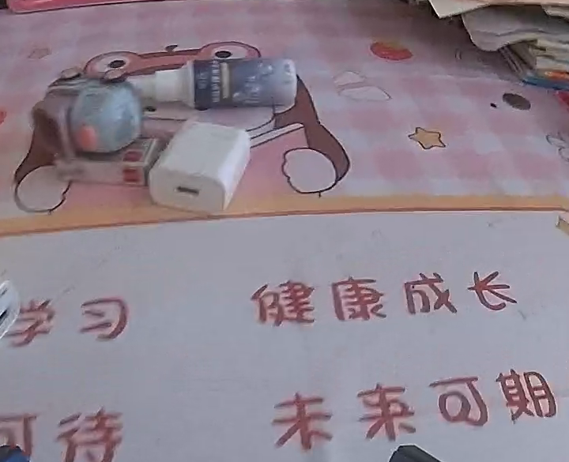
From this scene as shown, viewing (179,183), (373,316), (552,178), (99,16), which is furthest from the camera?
(99,16)

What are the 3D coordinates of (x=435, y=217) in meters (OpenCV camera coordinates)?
(0.088, -0.009, 0.337)

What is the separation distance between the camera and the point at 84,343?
0.830ft

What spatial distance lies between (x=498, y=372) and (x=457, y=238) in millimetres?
89

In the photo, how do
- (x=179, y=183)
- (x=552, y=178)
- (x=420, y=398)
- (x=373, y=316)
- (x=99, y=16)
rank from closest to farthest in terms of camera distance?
(x=420, y=398) < (x=373, y=316) < (x=179, y=183) < (x=552, y=178) < (x=99, y=16)

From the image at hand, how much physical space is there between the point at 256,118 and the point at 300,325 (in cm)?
17.7

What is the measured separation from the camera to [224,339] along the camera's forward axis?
0.262 m

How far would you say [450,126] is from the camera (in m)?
0.413

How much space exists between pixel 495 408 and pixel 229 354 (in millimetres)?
123

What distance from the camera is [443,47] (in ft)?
1.704

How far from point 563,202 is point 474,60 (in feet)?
0.642

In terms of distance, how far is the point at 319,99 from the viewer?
1.387 feet

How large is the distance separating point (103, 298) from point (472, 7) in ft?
1.173

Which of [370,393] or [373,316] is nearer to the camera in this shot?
[370,393]

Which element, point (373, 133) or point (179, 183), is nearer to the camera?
point (179, 183)

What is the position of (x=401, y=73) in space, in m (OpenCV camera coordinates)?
(0.097, -0.129, 0.469)

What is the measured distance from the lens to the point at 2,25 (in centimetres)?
52.0

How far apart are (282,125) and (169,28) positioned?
190 mm

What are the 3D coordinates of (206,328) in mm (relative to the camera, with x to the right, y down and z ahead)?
(-35, 44, 265)

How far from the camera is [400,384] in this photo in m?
0.252

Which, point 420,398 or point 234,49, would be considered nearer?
point 420,398

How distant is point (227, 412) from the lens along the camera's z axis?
23.5 cm

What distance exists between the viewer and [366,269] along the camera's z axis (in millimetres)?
301
